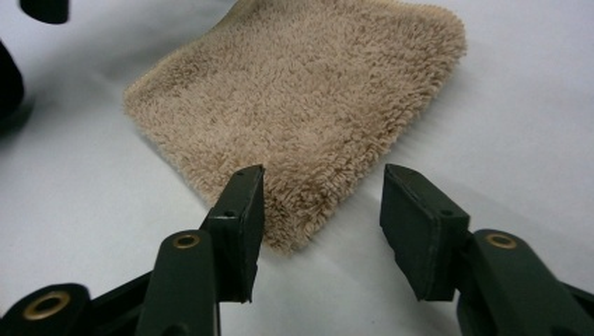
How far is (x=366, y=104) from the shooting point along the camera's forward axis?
117 millimetres

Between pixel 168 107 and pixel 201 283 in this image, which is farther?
pixel 168 107

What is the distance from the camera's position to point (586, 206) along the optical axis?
0.104m

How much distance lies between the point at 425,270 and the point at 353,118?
2.44 inches

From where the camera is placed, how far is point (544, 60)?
13.5 cm

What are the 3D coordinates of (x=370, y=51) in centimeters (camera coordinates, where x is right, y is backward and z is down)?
(3.2, -13.3, -5.1)

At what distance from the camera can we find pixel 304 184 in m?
0.100

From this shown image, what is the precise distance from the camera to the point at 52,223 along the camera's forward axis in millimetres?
158

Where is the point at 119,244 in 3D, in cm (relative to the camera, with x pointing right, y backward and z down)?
(-8.2, -14.1, 3.6)

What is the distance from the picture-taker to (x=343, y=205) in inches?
4.45

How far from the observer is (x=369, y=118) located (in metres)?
0.113

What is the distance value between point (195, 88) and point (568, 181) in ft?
0.549

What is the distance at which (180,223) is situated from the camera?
13.9 centimetres

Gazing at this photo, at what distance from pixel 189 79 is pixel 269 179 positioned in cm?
9.2

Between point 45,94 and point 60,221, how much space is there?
0.119 metres

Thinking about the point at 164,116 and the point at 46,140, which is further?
the point at 46,140

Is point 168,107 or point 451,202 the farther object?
point 168,107

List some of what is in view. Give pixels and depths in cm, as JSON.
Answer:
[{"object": "towel", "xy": [308, 91], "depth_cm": 13.4}]
